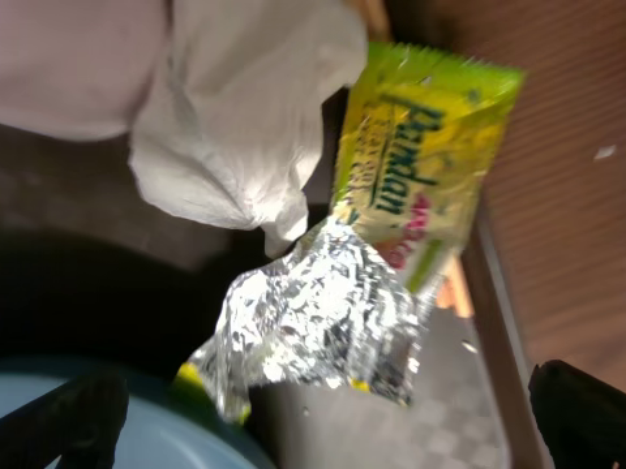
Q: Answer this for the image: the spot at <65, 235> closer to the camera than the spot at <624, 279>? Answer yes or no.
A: Yes
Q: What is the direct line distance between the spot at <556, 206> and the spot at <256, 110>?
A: 13.7 centimetres
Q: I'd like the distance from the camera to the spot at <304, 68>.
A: 13.6 centimetres
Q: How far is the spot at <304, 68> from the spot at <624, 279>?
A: 17.7 centimetres
